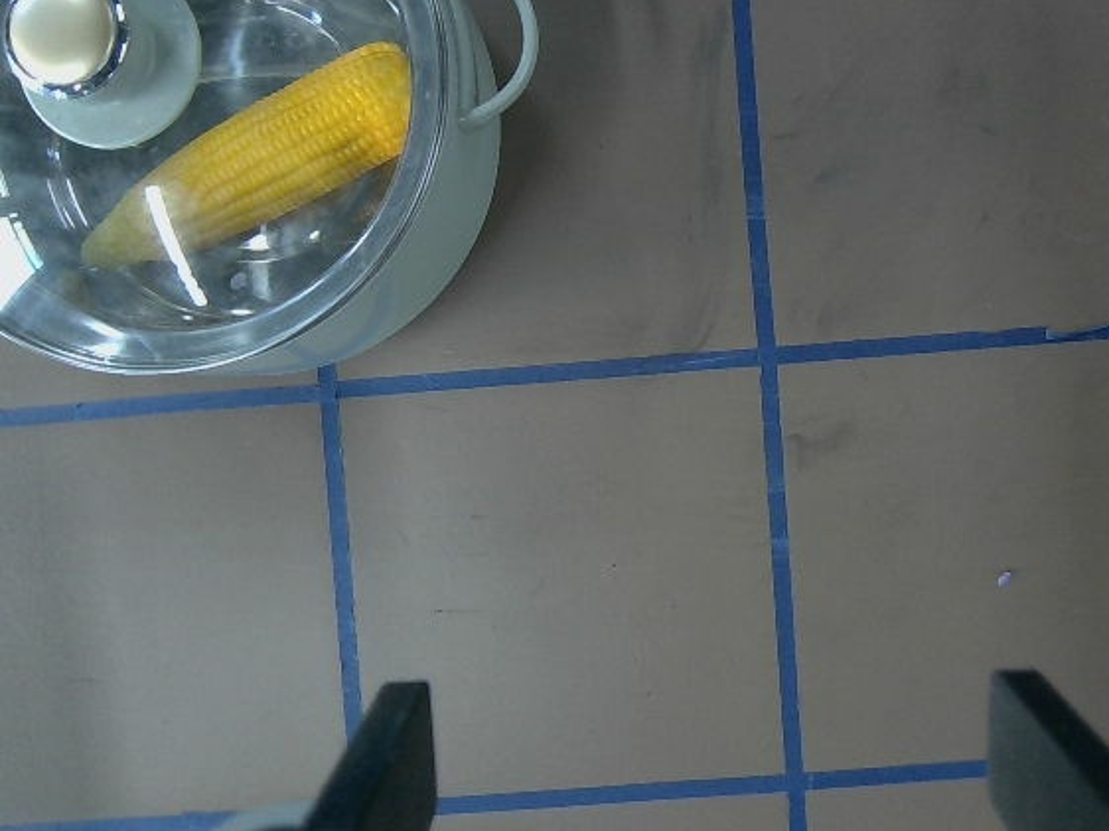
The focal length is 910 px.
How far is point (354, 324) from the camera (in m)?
0.396
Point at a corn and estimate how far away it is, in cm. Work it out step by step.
Position in the image: (336, 125)
Endpoints: (225, 124), (275, 215)
Size in pixels = sqrt((275 - 225)**2 + (215 - 124)**2) = 104 px
Real size ~ 4.6 cm
Depth = focal length * real size / size in pixels = 910 * 4.6 / 104 = 40.2 cm
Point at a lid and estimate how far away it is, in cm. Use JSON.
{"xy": [225, 70], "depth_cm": 44.7}
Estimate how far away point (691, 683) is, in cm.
50.7
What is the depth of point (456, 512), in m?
0.506
